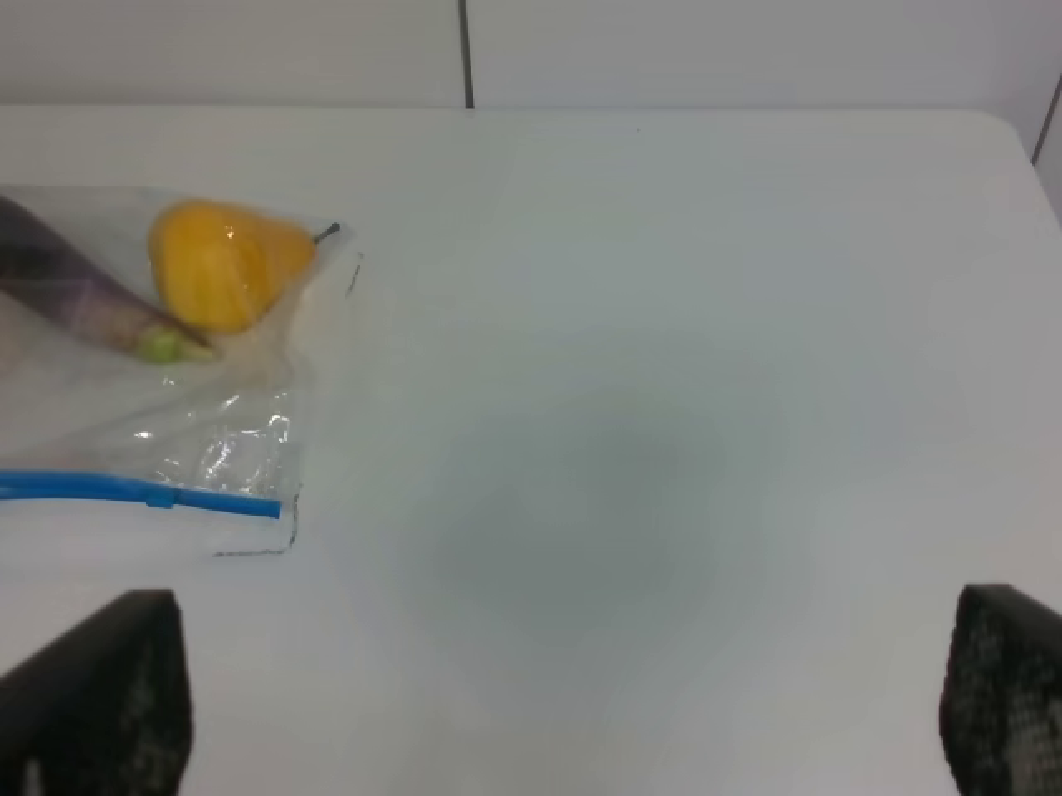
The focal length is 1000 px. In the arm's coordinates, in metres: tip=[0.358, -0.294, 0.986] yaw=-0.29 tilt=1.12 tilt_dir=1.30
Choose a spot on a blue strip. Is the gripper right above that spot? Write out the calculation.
Blue strip: pixel (156, 496)
Spot straight below the gripper: below the image
Error right in the image ≈ -0.178 m
Error up in the image ≈ 0.209 m
Image right, in the arm's axes = (cos(yaw), sin(yaw)) = (cos(-0.29), sin(-0.29)) = (0.958, -0.286)
Image up, in the arm's axes = (-sin(yaw), cos(yaw)) = (0.286, 0.958)
Move = error right × image right + error up × image up = -0.178 × (0.958, -0.286) + 0.209 × (0.286, 0.958) = (-0.111, 0.251) m
New position = tip + move = (0.358, -0.294) + (-0.111, 0.251) = (0.247, -0.043) m
Length of the move = √((-0.111)² + 0.251²) = 0.274 m
Lined up (within 0.02 m)? 0.274 ≥ 0.02, so no
